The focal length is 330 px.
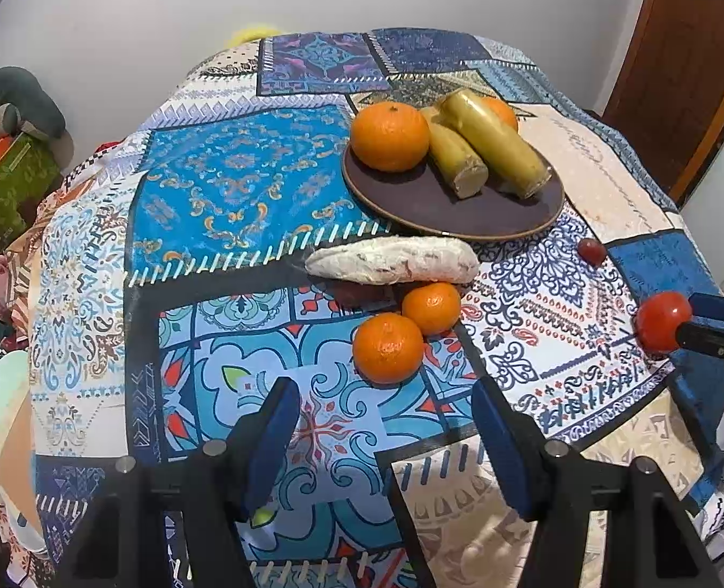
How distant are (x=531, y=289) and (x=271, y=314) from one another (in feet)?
0.568

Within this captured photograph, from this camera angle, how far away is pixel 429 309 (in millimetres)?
175

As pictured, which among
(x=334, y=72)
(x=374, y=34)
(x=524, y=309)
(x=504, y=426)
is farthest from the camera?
(x=374, y=34)

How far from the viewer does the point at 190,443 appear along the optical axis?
0.509 feet

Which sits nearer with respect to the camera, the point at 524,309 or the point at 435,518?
the point at 435,518

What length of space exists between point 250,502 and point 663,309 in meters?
0.258

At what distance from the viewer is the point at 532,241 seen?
232 mm

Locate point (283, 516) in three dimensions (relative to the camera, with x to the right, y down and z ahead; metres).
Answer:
(-0.041, 0.108, 0.131)

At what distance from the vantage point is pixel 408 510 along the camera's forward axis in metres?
0.129

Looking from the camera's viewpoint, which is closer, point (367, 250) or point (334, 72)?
point (367, 250)

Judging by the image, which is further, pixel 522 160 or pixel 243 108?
pixel 243 108

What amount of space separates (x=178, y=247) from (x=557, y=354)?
0.904 ft

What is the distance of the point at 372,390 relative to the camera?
0.172 metres

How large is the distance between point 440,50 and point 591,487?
2.168 feet

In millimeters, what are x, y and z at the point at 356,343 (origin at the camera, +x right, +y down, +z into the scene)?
(-3, 26, 168)

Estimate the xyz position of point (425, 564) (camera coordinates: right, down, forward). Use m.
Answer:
(0.027, 0.126, 0.113)

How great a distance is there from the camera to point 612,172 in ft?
0.998

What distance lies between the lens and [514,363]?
0.174 meters

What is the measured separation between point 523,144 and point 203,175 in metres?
0.276

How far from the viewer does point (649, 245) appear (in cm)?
24.1

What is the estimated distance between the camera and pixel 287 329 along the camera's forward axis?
0.193 m

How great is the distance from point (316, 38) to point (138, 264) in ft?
1.716

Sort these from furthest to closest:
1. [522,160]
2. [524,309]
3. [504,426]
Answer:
[522,160], [524,309], [504,426]
